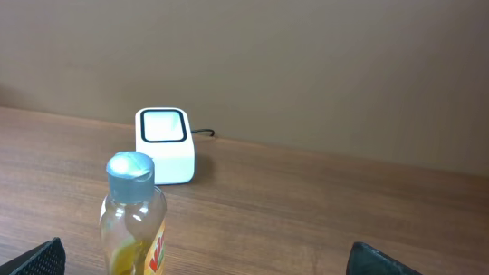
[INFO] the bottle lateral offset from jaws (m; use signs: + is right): -0.049
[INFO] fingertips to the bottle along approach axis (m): 0.086
